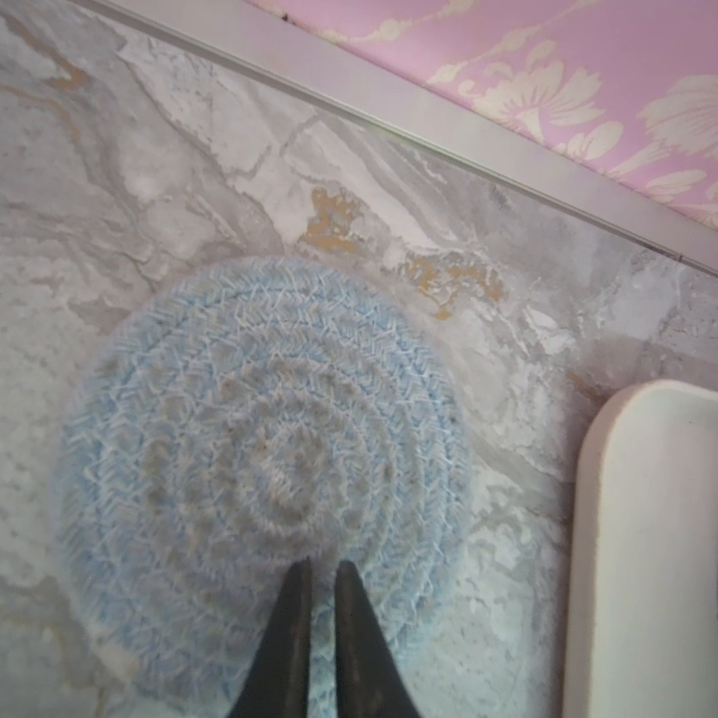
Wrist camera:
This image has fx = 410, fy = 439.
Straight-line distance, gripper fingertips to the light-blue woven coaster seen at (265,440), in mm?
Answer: 34 millimeters
